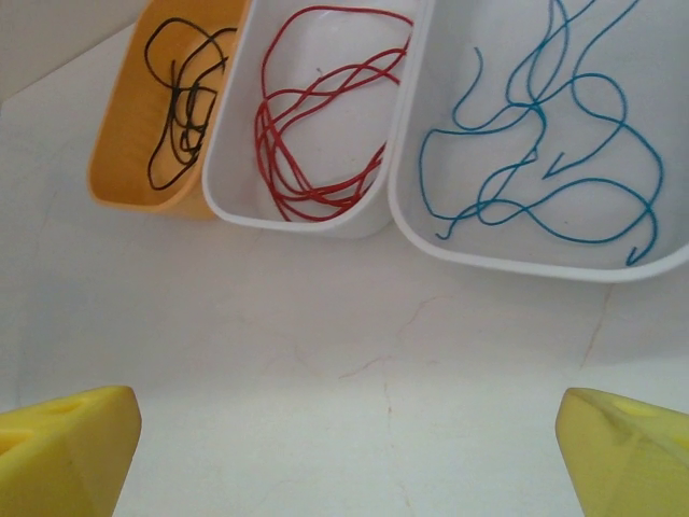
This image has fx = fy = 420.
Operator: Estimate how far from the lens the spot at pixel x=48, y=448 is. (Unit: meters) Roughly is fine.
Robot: 0.07 m
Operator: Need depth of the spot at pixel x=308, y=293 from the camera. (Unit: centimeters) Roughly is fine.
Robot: 34 cm
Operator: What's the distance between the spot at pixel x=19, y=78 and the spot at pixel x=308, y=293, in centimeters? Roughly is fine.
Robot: 66 cm
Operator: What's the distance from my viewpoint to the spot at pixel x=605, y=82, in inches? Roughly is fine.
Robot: 11 in
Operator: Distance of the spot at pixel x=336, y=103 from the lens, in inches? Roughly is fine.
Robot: 15 in
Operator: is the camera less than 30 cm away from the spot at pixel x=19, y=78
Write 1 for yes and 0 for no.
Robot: 0
